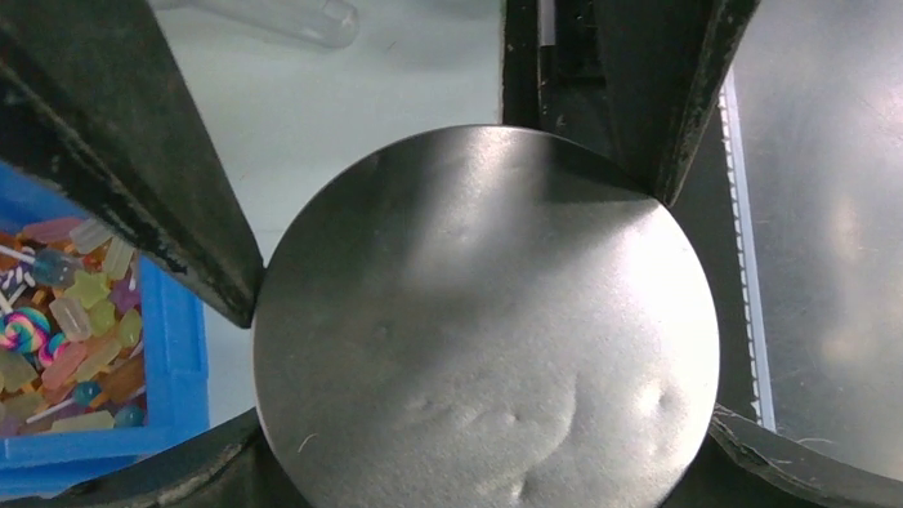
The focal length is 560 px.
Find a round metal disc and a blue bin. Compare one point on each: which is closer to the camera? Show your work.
Round metal disc: pixel (487, 322), depth ≈ 9.5 cm
Blue bin: pixel (25, 464), depth ≈ 22.6 cm
Depths: 9.5 < 22.6
Closer to the camera: round metal disc
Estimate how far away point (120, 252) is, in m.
0.305
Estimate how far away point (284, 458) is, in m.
0.088
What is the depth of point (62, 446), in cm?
23.5
